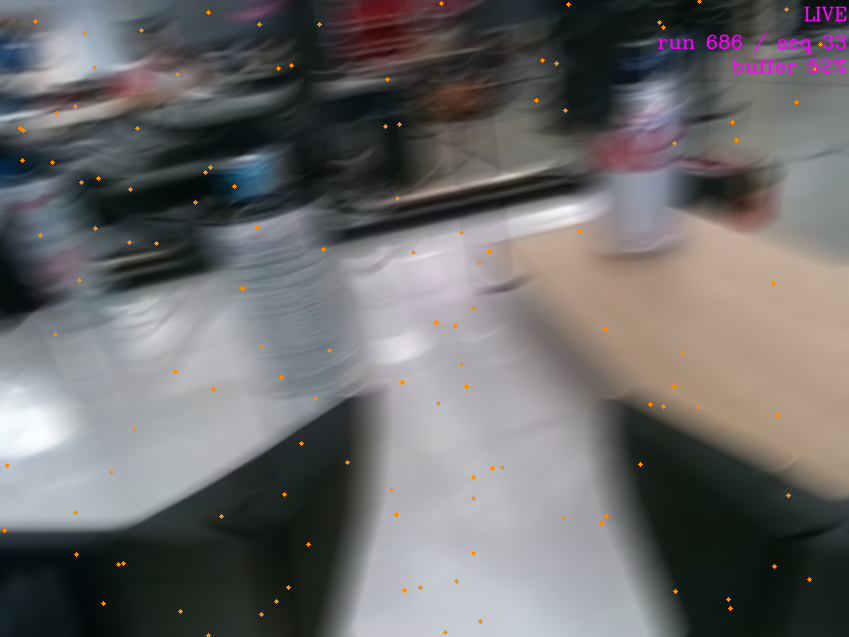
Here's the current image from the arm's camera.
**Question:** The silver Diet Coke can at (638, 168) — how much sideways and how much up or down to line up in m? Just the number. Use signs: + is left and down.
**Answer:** -0.134, -0.014

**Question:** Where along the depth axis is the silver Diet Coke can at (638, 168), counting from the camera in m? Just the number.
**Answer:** 0.419

